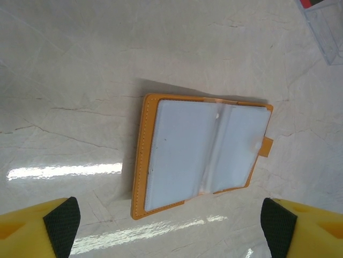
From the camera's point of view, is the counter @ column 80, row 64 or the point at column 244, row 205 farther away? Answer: Of the two, the point at column 244, row 205 and the counter @ column 80, row 64, the farther is the point at column 244, row 205.
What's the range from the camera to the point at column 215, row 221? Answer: Seen from the camera, the point at column 215, row 221 lies at a depth of 260 millimetres.
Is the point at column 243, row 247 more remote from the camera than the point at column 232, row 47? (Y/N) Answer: Y.
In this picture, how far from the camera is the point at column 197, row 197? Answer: The point at column 197, row 197 appears at a camera distance of 230 millimetres.
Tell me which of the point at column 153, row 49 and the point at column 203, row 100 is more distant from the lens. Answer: Of the point at column 153, row 49 and the point at column 203, row 100, the one with the larger depth is the point at column 203, row 100.
